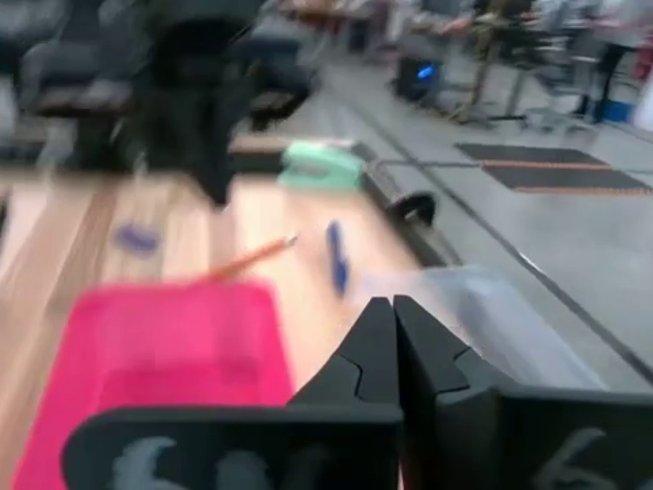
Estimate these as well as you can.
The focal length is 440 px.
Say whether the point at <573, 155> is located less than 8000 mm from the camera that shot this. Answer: Yes.
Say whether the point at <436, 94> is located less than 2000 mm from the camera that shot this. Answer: No.
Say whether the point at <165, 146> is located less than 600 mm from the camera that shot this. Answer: Yes.
